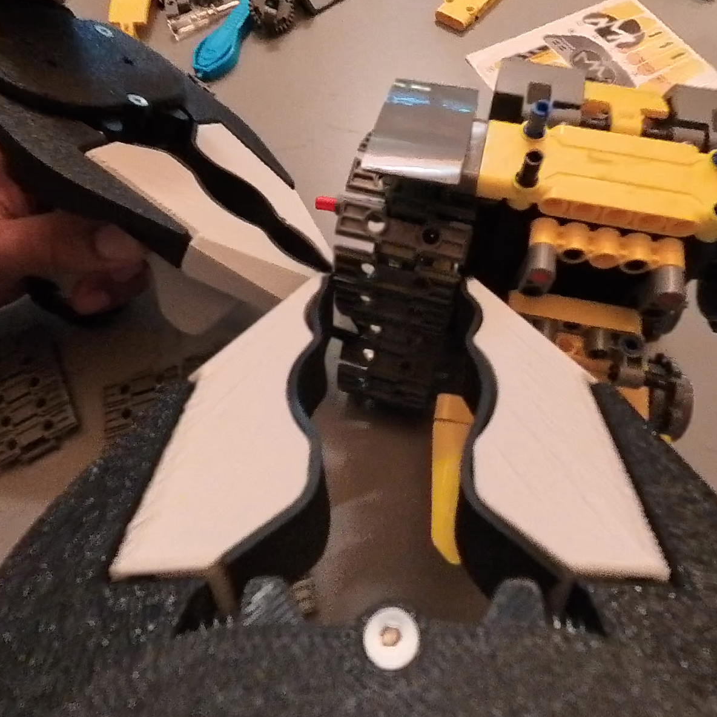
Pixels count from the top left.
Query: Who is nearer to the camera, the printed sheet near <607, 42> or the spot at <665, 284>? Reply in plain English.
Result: Closer: the spot at <665, 284>
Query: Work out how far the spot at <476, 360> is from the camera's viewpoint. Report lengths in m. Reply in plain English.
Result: Somewhere near 0.102m.
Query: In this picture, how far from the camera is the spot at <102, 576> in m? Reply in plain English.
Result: Maybe 0.067m.
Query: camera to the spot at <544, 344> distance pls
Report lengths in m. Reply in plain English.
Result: 0.101m, roughly.
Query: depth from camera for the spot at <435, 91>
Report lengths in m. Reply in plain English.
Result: I'd estimate 0.127m.
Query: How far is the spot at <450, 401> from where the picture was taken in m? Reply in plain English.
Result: About 0.145m.
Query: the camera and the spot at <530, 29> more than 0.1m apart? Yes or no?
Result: yes
